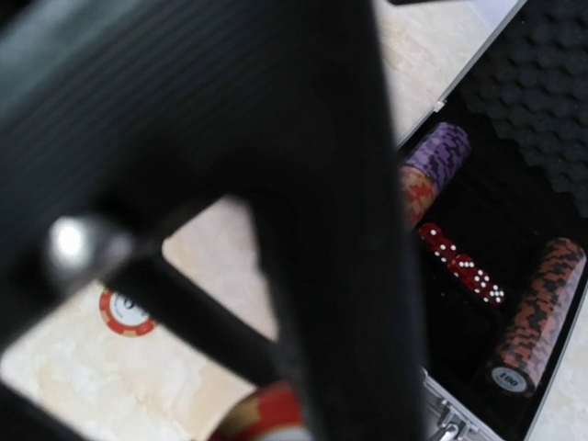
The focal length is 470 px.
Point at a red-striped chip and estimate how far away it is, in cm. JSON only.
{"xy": [125, 317], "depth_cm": 27.1}
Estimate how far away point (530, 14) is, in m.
0.273
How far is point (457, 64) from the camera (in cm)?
48.8
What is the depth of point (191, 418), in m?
0.257
